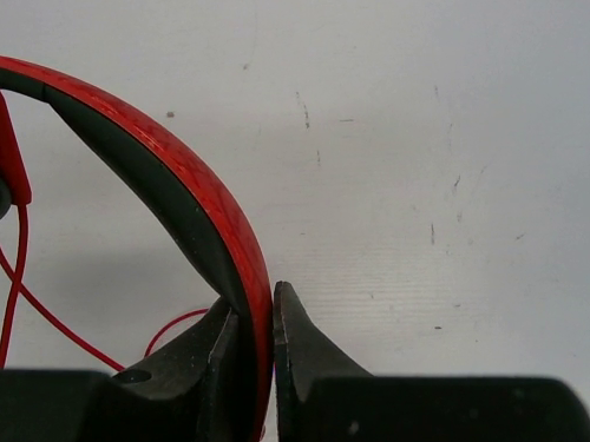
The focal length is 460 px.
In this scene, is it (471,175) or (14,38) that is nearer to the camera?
(471,175)

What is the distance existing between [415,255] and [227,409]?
27.1 centimetres

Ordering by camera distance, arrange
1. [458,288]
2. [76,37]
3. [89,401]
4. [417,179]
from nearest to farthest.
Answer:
[89,401] → [458,288] → [417,179] → [76,37]

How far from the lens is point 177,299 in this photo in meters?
0.344

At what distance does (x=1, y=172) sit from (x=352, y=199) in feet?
0.824

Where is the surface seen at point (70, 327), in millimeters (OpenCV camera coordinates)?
(-171, 81, 342)

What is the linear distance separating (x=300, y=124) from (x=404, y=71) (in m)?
0.095

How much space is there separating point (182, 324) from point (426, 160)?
0.736ft

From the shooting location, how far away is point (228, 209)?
117 millimetres

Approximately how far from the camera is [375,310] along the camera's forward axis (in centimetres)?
33.6

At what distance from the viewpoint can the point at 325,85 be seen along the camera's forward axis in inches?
15.04

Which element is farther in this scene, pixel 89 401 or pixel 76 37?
pixel 76 37

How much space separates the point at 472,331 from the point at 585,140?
0.568 ft

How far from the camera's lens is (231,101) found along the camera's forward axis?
382mm

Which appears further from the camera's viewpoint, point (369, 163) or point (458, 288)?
point (369, 163)

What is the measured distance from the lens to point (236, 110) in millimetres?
380

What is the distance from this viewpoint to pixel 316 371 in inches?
3.17

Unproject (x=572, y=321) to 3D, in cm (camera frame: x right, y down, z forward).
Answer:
(19.7, 7.1, 32.8)

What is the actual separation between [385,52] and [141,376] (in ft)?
1.204

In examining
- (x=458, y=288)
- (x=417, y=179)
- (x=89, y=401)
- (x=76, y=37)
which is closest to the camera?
(x=89, y=401)

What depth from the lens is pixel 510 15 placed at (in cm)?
39.1

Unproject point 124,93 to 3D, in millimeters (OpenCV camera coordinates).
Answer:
(-144, -107, 389)

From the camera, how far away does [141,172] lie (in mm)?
112
